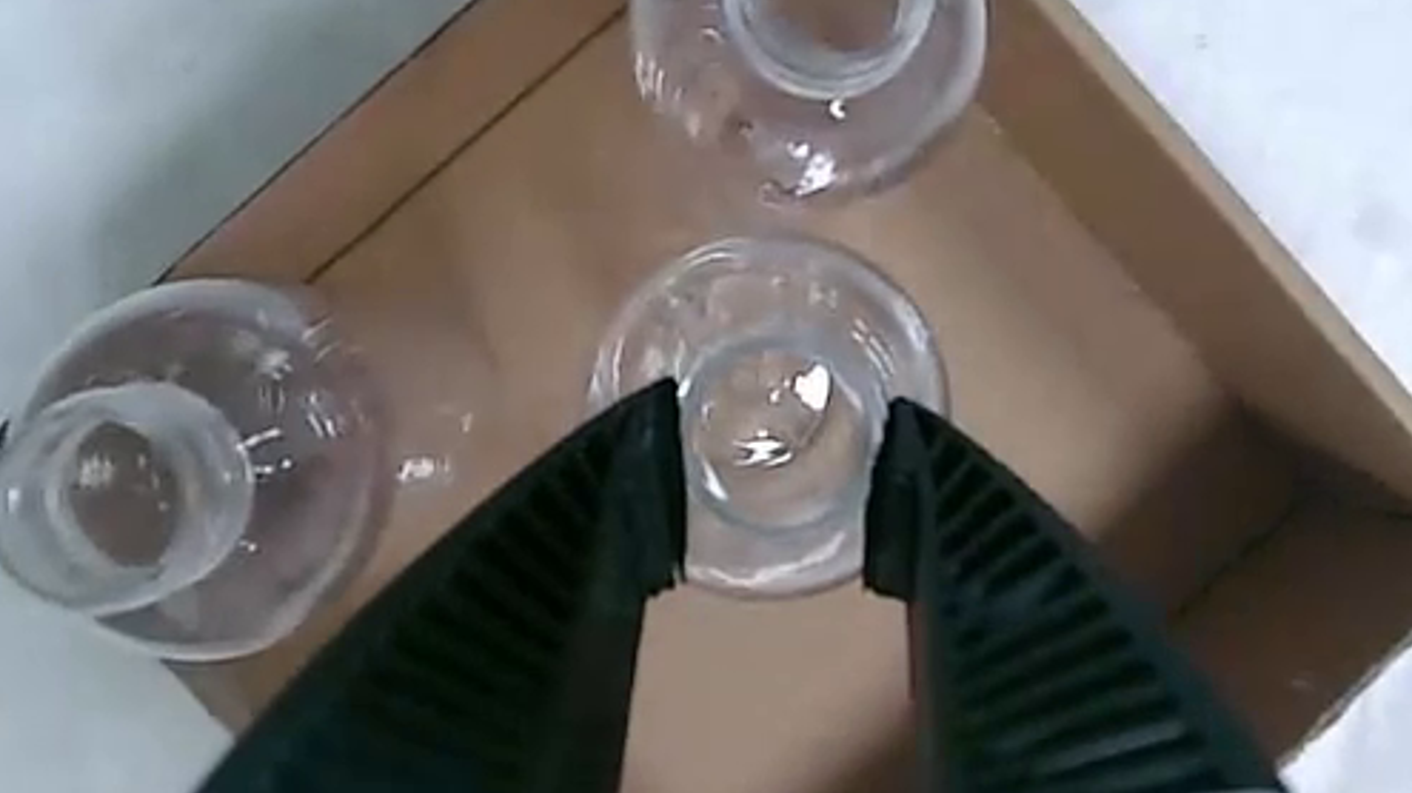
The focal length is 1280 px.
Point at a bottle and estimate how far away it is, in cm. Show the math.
Position in the image: (189, 469)
Edge pixels: (44, 365), (359, 562)
Apparent size = √((359 - 44)² + (562 - 365)²) = 372 px
True size ≈ 3.9 cm
Depth = focal length · true size / apparent size = 1280 · 3.9 / 372 = 13.4 cm
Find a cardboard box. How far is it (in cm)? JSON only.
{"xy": [1148, 355], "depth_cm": 24.3}
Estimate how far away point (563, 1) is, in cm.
21.3
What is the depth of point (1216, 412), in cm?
24.4
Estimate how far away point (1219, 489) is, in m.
0.24
